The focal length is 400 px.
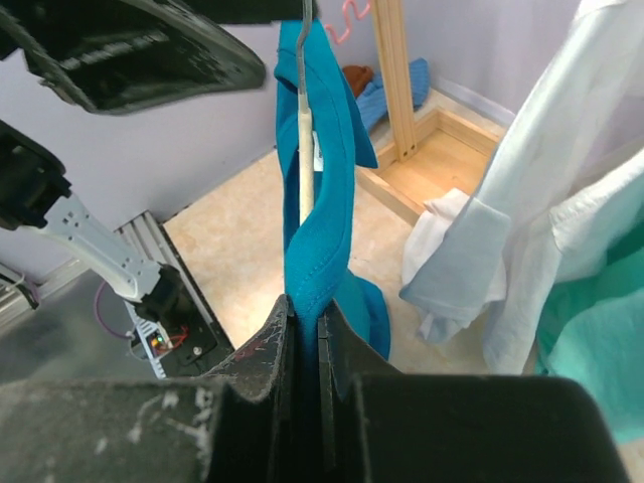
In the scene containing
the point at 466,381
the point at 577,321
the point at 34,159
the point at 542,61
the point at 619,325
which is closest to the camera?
the point at 466,381

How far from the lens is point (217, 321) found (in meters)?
0.729

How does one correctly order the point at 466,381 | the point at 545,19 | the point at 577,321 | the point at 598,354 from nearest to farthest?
the point at 466,381 → the point at 598,354 → the point at 577,321 → the point at 545,19

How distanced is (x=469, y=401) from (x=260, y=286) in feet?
2.404

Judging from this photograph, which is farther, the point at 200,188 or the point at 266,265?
the point at 200,188

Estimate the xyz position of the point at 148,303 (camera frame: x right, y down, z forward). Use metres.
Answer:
(-0.268, 0.091, 0.607)

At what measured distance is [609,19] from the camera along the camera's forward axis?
0.246m

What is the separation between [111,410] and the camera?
0.103ft

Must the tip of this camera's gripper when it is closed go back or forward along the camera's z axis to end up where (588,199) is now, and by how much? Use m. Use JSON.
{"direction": "forward", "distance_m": 0.106}

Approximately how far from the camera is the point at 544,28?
684 mm

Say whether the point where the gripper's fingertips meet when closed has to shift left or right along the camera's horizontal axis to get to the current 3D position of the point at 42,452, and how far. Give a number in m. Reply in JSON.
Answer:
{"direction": "left", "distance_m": 0.017}

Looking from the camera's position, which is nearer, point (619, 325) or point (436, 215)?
point (619, 325)

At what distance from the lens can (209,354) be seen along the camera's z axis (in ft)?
2.265

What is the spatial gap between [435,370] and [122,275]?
0.483 m

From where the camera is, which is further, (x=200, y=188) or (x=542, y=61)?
(x=200, y=188)

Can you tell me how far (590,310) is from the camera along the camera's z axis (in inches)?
12.91

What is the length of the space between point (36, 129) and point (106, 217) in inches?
9.16

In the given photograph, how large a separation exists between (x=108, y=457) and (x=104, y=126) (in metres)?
0.847

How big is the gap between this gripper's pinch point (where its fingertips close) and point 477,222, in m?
0.185

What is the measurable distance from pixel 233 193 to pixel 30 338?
20.03 inches

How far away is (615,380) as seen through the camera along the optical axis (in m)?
0.288

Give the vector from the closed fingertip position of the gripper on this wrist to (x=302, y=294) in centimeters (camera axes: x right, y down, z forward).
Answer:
(-0.3, -0.4, -2.3)

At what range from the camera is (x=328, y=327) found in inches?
4.07

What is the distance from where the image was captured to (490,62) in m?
0.819

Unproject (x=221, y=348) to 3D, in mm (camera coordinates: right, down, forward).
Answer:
(-176, 183, 693)

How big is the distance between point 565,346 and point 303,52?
35.0 cm

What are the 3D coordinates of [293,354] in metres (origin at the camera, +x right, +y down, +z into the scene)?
(-0.006, 0.024, 0.086)
